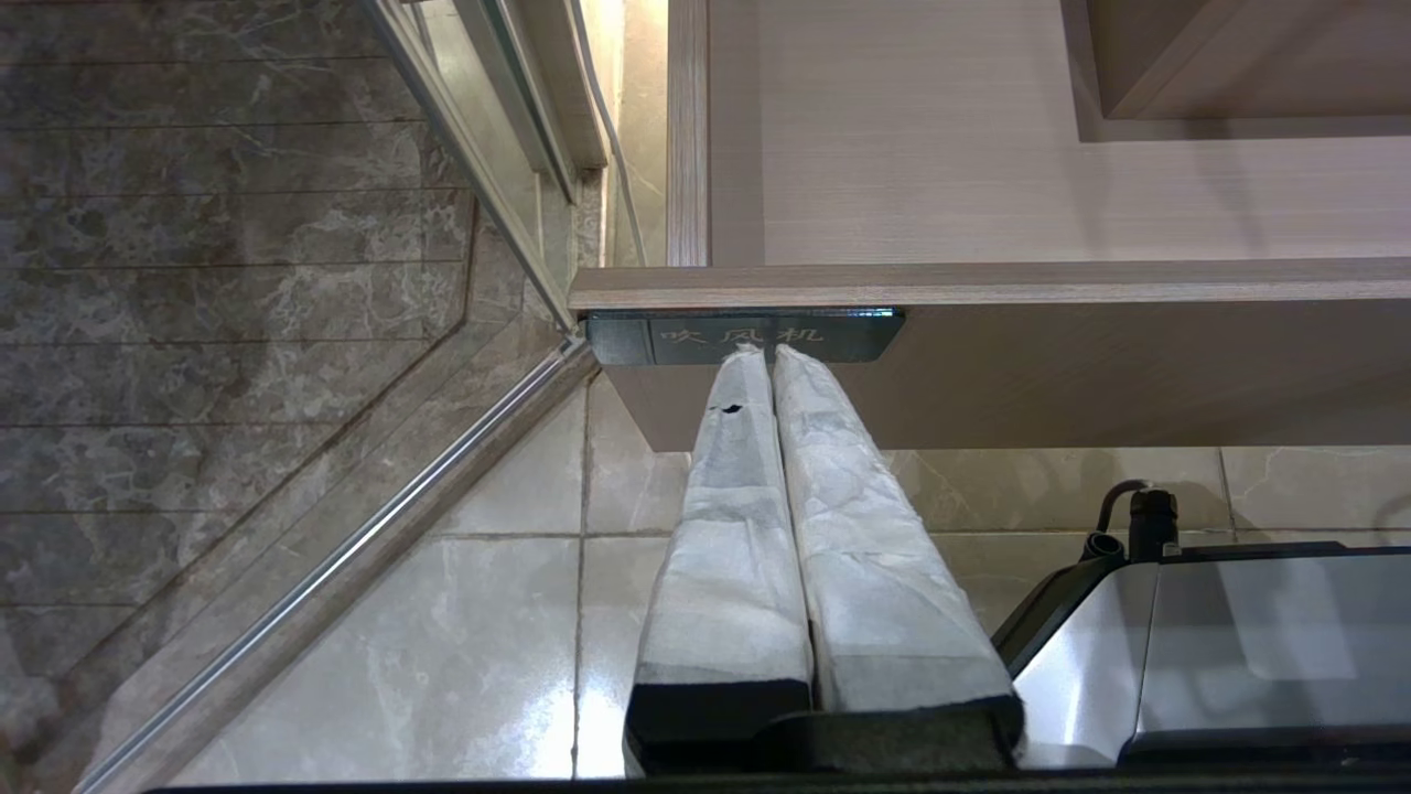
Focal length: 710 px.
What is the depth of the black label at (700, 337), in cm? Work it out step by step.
Actual size ≈ 9.5 cm
Endpoints: (589, 339), (898, 334)
Size in the image = √((898 − 589)² + (339 − 334)²) = 309 px
Distance = focal length × actual size ÷ size in the image = 710 × 9.5 ÷ 309 = 21.8 cm
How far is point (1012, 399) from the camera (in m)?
0.291
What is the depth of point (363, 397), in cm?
64.1
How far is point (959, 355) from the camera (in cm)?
24.2
